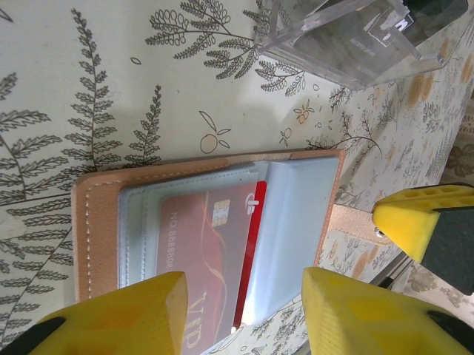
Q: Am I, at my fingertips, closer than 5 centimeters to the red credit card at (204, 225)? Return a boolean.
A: true
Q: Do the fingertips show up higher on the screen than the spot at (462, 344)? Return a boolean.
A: true
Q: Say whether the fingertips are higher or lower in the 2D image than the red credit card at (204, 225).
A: lower
